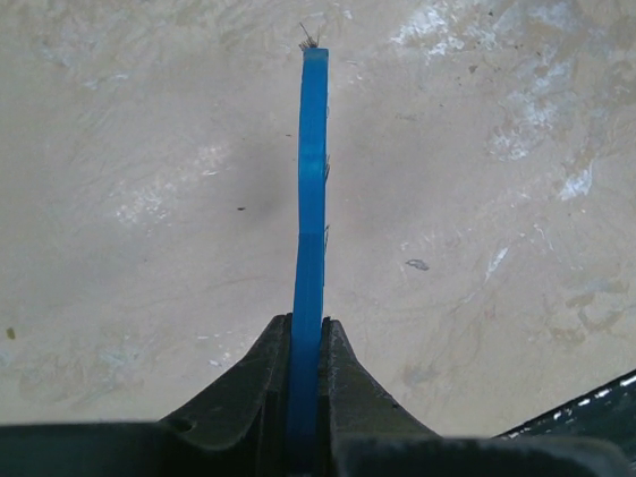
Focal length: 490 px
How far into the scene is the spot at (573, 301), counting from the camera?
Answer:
Approx. 31.5 centimetres.
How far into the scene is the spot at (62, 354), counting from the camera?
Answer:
Approx. 31.9 centimetres.
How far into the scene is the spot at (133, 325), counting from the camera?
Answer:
Approx. 31.5 centimetres.
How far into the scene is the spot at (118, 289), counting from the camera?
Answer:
Approx. 31.0 centimetres.
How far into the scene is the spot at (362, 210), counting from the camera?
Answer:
Approx. 30.1 centimetres.
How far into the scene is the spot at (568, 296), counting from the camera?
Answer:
Approx. 31.5 centimetres.
